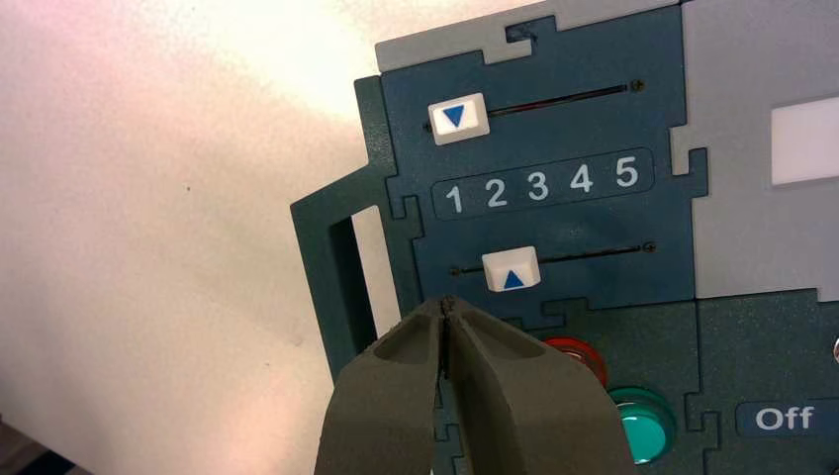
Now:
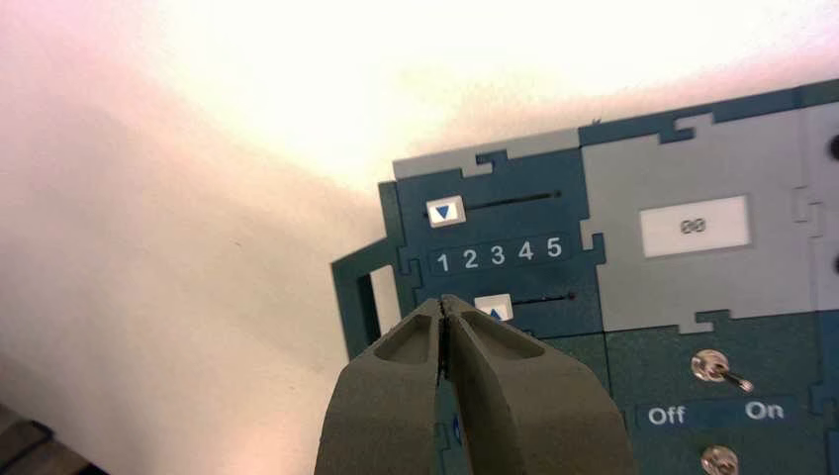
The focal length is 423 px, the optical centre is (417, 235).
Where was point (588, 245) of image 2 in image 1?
[681, 168]
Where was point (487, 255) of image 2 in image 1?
[521, 187]
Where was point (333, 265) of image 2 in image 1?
[295, 209]
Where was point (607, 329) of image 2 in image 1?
[703, 295]
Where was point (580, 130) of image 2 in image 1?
out of view
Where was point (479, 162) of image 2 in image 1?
[511, 39]
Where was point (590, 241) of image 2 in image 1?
[685, 162]
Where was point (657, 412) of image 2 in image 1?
[770, 413]
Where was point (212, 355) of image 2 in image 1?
[170, 326]
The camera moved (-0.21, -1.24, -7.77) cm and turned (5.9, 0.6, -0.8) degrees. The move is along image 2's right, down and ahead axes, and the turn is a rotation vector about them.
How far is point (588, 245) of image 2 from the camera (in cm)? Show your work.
In image 1: (681, 168)
Lens distortion: small
With the camera's turn undone = (681, 168) rotated by (-5.9, -0.6, 0.8) degrees = (673, 216)
Disparity in x = 673 - 588 = 85 px
Pixels from centre = 673 - 417 = 256 px
Depth = (focal length × move right - pixels from centre × move ahead) / disparity = (423 × (-0.21) - 256 × (-7.77)) / 85 = (-88.83 - (-1989.12)) / 85 = 1900.29 / 85 = 22.4 cm
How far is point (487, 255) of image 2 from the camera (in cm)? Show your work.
In image 1: (521, 187)
Lens distortion: small
With the camera's turn undone = (521, 187) rotated by (-5.9, -0.6, 0.8) degrees = (516, 232)
Disparity in x = 516 - 487 = 29 px
Pixels from centre = 516 - 417 = 99 px
Depth = (focal length × move right - pixels from centre × move ahead) / disparity = (423 × (-0.21) - 99 × (-7.77)) / 29 = (-88.83 - (-769.23)) / 29 = 680.4 / 29 = 23.5 cm
